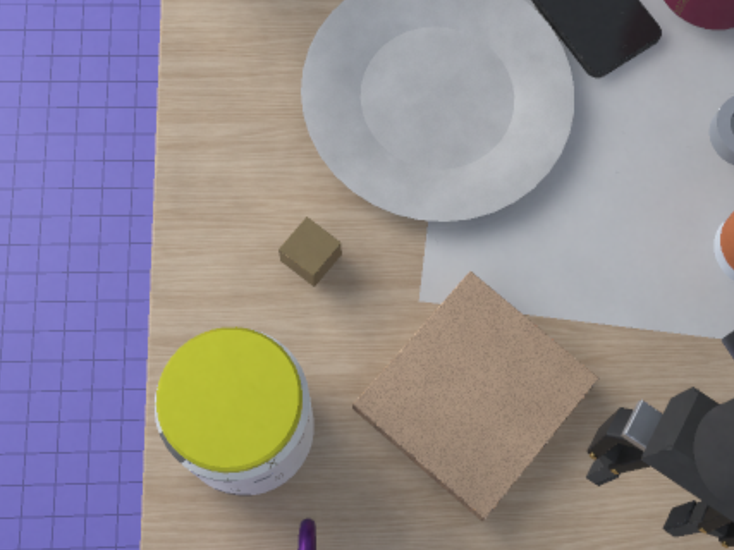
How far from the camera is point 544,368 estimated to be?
2.601 feet

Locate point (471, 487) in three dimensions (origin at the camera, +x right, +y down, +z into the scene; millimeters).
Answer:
(69, 139, 772)

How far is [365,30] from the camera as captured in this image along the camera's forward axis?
34.21 inches

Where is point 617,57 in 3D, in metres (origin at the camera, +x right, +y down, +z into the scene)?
(0.188, -0.163, 0.870)

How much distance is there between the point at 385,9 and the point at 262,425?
355 mm

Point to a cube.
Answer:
(310, 251)

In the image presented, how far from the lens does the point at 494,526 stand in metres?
0.788

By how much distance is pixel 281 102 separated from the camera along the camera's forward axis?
864mm

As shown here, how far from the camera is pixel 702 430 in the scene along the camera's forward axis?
1.892 feet

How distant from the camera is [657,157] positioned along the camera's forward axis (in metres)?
0.858

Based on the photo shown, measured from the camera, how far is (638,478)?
0.798 meters

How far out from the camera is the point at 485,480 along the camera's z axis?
2.536 feet
